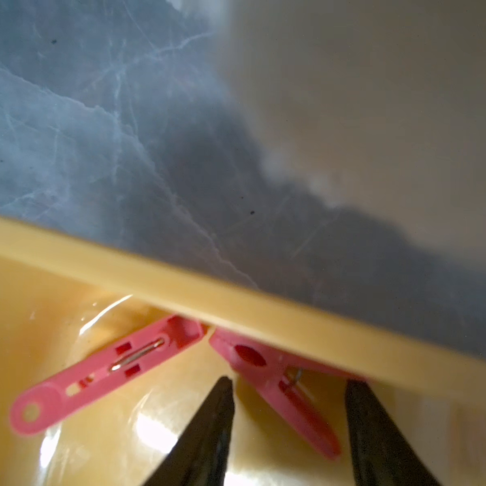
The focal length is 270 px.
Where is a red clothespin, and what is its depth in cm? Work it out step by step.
Location: (146, 348)
Edges: (94, 353), (114, 389)
Span in pixels = √((114 − 94)² + (389 − 353)²) = 41 px
Physical span ≈ 1.3 cm
Depth = focal length × physical span / span in pixels = 270 × 1.3 / 41 = 8.6 cm
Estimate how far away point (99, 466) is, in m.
0.104
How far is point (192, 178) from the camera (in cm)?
11.1
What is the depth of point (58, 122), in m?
0.120
